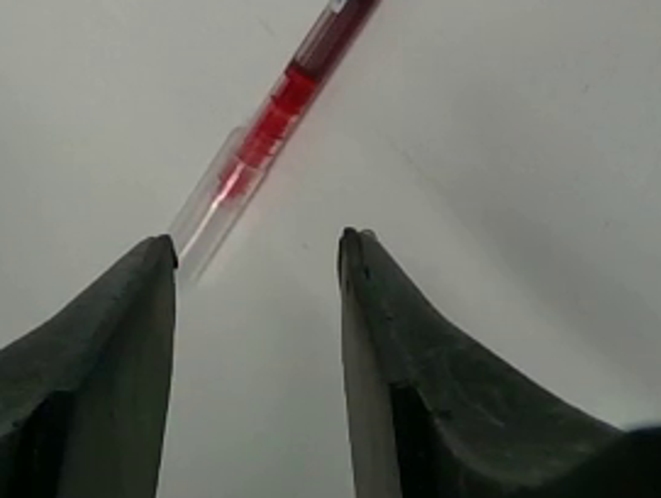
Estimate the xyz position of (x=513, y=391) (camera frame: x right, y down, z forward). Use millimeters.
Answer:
(16, 12, 89)

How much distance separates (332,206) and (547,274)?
5.5 centimetres

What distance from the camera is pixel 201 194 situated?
0.253 m

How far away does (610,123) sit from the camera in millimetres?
201

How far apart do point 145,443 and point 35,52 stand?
0.653ft

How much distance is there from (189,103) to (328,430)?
92 millimetres

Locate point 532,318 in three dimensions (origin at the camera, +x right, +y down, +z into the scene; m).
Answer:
(0.043, 0.014, 0.211)

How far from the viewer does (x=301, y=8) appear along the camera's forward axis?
0.779 feet

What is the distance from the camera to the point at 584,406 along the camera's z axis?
0.677 ft

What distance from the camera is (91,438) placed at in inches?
3.44

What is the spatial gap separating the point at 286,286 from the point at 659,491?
0.211m

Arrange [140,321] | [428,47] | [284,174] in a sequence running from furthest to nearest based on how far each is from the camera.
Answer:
[284,174] > [428,47] > [140,321]

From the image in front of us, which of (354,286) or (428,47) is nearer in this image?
(354,286)

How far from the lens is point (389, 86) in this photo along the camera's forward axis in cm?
22.6

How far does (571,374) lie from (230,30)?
0.395 feet

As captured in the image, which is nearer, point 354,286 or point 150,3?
point 354,286

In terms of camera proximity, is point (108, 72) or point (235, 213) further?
point (108, 72)

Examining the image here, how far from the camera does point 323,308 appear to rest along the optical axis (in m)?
0.238

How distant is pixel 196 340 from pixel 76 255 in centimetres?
4.9

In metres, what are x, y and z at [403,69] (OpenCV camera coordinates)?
(0.017, -0.042, 0.224)

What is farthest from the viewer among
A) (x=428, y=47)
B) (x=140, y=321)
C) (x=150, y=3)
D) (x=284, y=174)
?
(x=150, y=3)

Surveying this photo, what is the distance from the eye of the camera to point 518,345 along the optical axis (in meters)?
0.213

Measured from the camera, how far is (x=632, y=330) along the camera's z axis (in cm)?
20.1
